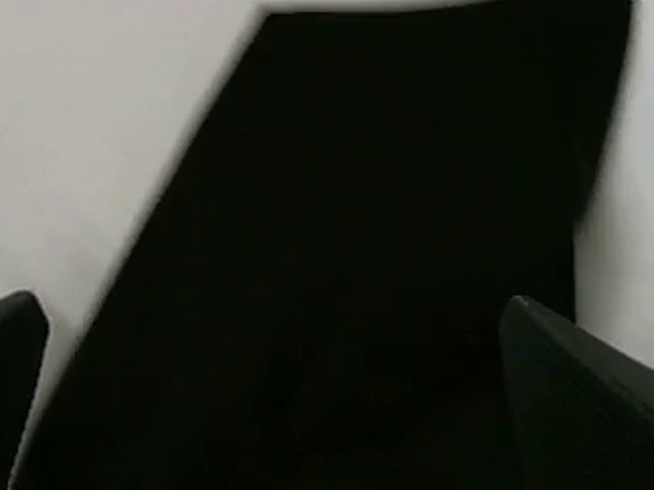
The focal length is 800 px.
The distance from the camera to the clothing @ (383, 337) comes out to 32cm.
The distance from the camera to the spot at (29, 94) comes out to 47cm.
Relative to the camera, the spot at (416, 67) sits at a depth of 32cm.
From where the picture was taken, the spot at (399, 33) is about 33cm away.
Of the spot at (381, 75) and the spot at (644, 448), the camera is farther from the spot at (381, 75).
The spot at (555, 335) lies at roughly 12cm from the camera.
